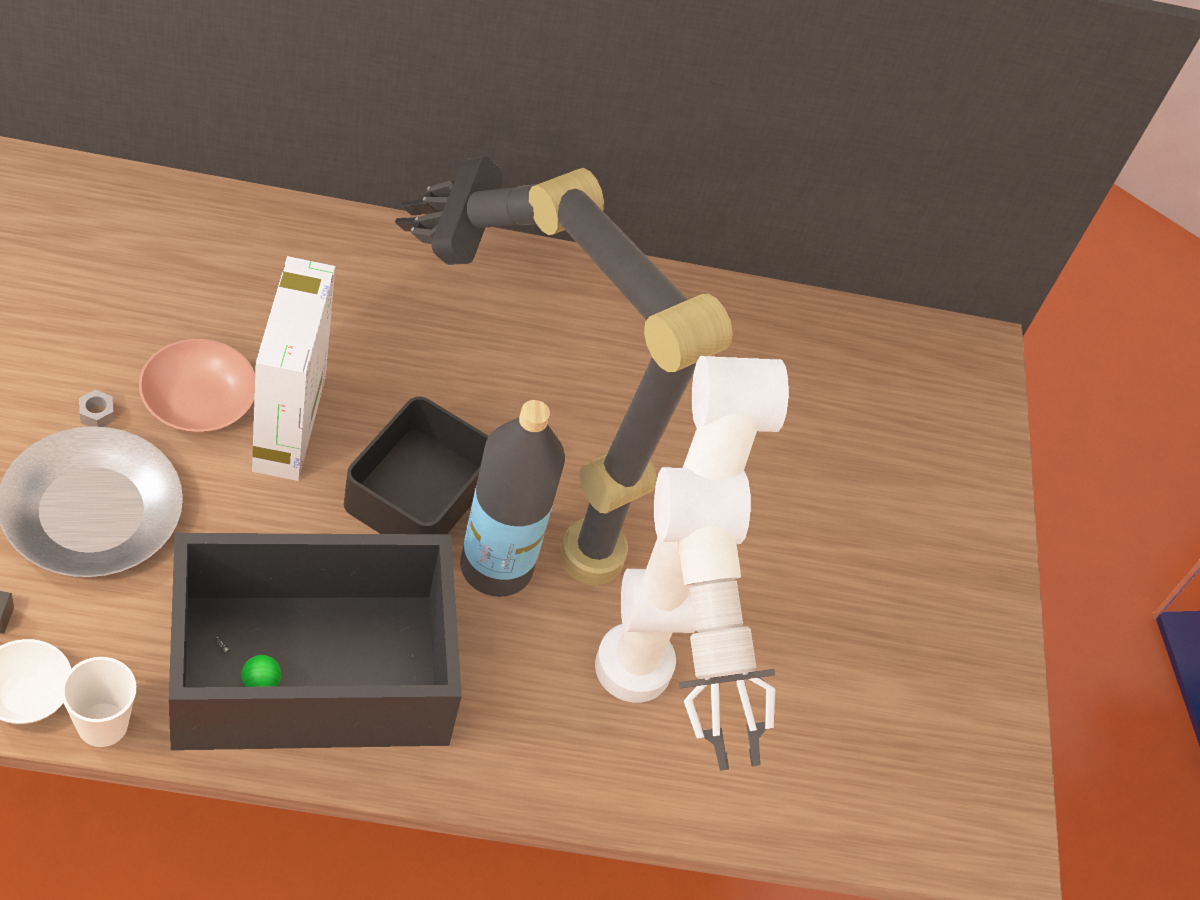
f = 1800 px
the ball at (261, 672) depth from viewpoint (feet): 6.4
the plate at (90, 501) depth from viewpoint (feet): 6.8
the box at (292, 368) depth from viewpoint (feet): 6.5
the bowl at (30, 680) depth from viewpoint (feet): 6.4
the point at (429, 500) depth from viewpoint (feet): 7.1
